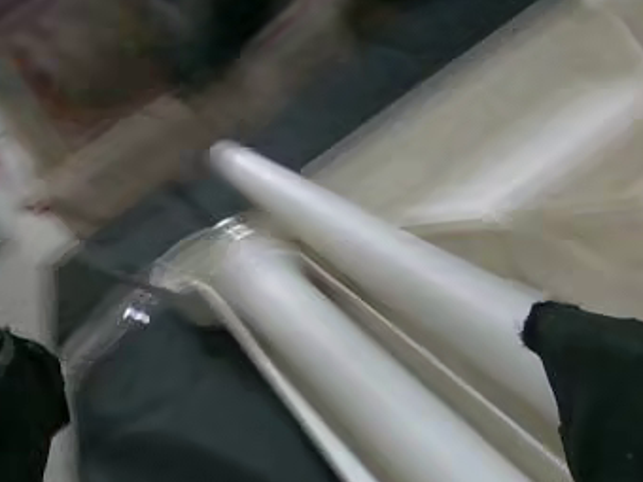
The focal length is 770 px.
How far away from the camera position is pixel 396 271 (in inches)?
11.84

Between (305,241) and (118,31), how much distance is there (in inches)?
27.56

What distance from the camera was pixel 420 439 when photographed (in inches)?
10.06

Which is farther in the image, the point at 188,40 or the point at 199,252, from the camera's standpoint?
the point at 188,40

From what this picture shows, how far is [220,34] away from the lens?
1006 mm

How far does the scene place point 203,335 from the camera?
455 millimetres

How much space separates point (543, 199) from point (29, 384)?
0.943 ft

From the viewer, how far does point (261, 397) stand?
14.80 inches

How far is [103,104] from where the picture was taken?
0.995m

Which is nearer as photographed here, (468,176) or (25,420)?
(25,420)

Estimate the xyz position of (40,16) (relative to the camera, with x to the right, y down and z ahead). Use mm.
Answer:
(-353, -283, 941)

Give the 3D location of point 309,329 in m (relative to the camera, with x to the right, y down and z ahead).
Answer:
(-0.006, 0.039, 0.333)

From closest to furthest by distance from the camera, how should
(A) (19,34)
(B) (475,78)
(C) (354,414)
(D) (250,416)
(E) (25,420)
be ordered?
(E) (25,420) < (C) (354,414) < (D) (250,416) < (B) (475,78) < (A) (19,34)

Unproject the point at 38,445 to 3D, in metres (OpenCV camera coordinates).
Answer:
(-0.035, 0.026, 0.092)

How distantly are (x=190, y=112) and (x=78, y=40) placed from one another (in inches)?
6.59

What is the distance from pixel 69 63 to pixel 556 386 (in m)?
0.965

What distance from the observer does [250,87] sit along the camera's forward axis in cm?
102.1

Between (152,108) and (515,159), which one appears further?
(152,108)

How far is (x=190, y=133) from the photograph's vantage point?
100.8cm

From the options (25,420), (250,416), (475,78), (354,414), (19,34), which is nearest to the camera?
(25,420)

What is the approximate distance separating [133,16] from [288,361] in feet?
2.501

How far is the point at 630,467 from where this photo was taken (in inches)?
3.34

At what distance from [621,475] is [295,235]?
0.311 meters
